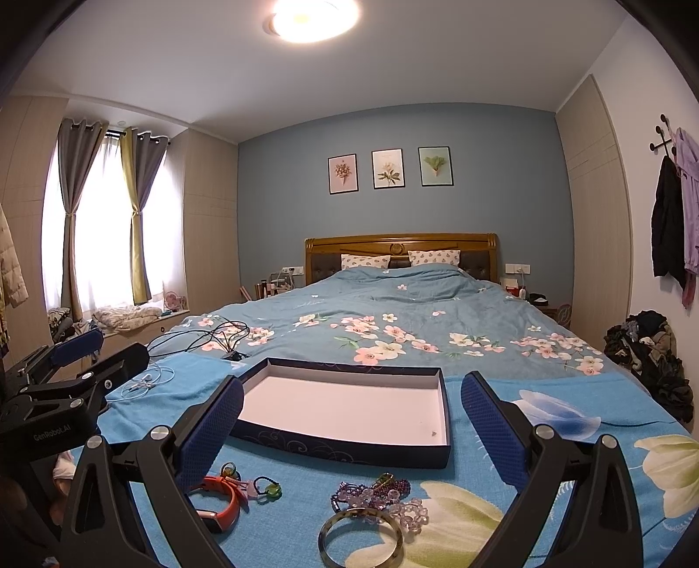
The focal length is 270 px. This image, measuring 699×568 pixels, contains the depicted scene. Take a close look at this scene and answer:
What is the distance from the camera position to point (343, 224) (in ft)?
8.268

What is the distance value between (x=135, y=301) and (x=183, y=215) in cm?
96.0

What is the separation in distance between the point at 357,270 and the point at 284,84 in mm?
1783

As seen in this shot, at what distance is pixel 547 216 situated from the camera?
1.902 metres

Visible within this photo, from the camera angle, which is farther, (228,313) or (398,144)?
(398,144)

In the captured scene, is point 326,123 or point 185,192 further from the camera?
point 326,123

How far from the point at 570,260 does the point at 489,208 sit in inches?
38.07

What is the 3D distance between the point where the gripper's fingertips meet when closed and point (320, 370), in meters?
0.319

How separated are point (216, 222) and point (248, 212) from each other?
418mm

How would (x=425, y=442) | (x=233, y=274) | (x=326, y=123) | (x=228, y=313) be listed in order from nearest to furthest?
1. (x=425, y=442)
2. (x=228, y=313)
3. (x=326, y=123)
4. (x=233, y=274)

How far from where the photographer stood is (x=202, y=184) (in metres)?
2.296

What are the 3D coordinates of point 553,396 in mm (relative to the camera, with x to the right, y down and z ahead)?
(302, 140, 298)

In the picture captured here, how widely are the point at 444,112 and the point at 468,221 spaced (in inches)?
44.52

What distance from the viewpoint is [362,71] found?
61.59 inches

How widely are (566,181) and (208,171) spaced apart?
365.2 cm

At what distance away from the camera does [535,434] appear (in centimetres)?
6.1

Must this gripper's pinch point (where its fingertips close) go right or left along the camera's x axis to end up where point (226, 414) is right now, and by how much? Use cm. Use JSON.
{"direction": "left", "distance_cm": 5.0}

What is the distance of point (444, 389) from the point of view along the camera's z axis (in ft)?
1.082

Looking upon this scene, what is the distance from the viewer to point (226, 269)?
9.115ft

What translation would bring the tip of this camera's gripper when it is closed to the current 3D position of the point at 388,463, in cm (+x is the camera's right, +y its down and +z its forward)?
(3.6, 12.3, 10.2)

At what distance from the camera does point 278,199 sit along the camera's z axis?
2.687 metres

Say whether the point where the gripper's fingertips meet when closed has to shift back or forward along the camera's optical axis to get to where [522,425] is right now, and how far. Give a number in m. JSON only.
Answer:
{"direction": "back", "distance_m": 0.061}

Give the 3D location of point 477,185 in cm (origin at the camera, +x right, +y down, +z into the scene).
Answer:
(114.1, -105.4, 207.1)

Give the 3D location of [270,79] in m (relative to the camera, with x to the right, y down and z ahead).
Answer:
(-0.658, -1.824, 1.557)

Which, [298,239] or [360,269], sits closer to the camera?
[360,269]

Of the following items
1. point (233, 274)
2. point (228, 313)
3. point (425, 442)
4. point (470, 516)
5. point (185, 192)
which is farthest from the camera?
point (233, 274)

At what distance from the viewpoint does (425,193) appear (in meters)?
2.231
